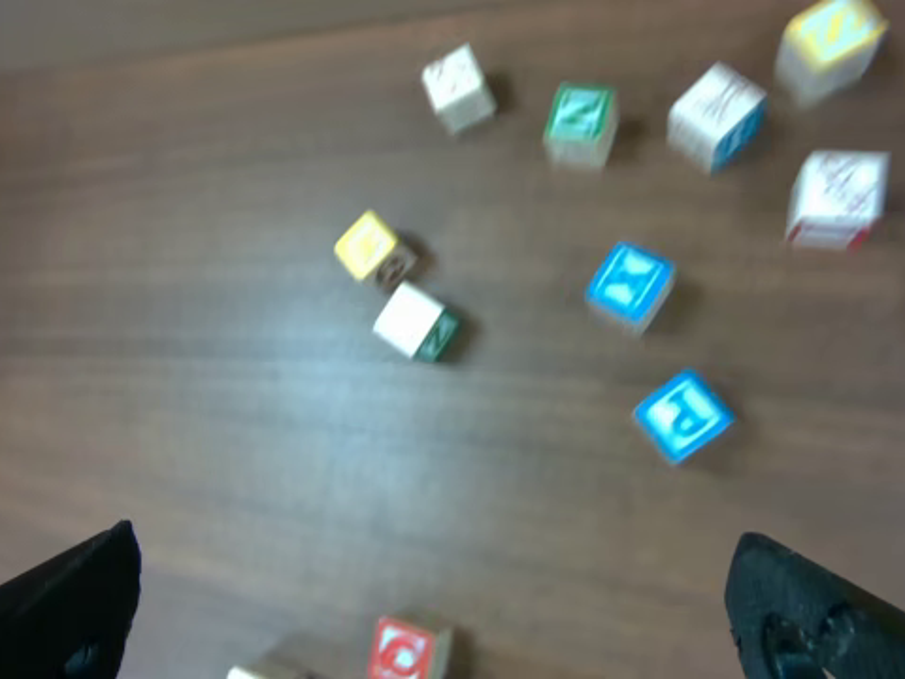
**Which would survive longer if the image were gradually cropped from the right: the green-lettered cube at (583, 119) or the yellow cube at (374, 253)?**
The yellow cube.

**If this image were a map with north pointing up, which of the blue-bordered cube at (685, 415) or the yellow cube at (374, 253) would lie further north?**
The yellow cube.

**Which direction, left or right from the camera's perspective, does the yellow cube at (374, 253) travel if someone pushes it directly away from the green-lettered cube at (583, 119)?**
Left.

**Which side of the white cube at (453, 78) would I tap, left or right as seen in the image, to move it farther from the blue-bordered cube at (685, 415)?**
Right.

**Someone sees this photo directly on a screen. Which half, right or left, should they look at to find the blue-bordered cube at (685, 415)?**
Right.

**In a Cartesian frame with y pointing up over the image, would subtracting the y of the blue-bordered cube at (685, 415) from the y of the yellow cube at (374, 253) give a negative or positive number?**
Positive.

